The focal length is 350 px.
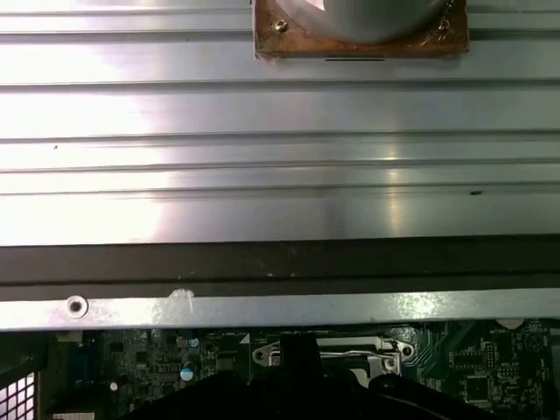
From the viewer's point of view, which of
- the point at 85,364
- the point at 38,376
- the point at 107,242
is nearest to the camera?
the point at 38,376

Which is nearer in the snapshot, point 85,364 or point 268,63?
point 85,364

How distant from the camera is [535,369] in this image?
0.730 feet

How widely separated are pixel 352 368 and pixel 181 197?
0.163 meters

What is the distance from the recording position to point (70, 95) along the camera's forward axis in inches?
9.88

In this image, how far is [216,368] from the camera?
217 mm

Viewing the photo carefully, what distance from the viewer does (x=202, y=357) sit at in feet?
0.716

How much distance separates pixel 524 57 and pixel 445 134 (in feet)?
0.285

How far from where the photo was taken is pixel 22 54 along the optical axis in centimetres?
25.2

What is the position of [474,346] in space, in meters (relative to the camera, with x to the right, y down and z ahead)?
(0.127, 0.086, 0.223)

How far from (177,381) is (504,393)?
0.210 m

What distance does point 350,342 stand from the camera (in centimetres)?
21.8

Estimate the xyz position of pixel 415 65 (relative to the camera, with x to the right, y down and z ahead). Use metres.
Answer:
(0.103, -0.111, 0.258)

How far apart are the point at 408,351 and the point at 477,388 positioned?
5.1 cm

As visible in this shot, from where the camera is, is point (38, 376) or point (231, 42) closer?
point (38, 376)

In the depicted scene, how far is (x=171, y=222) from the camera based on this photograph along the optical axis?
25.0 centimetres

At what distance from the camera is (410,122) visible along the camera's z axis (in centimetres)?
25.5

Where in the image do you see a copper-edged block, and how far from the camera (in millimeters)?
(359, 39), 246 millimeters
